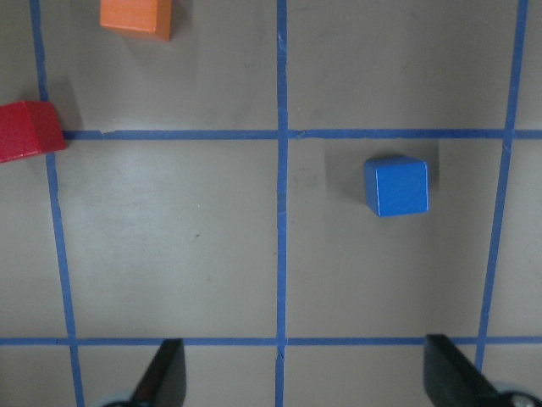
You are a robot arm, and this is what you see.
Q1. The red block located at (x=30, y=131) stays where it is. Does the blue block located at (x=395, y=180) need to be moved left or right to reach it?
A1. left

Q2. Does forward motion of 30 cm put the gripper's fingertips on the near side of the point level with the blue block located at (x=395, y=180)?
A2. no

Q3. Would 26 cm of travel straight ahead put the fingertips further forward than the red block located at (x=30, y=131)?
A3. yes

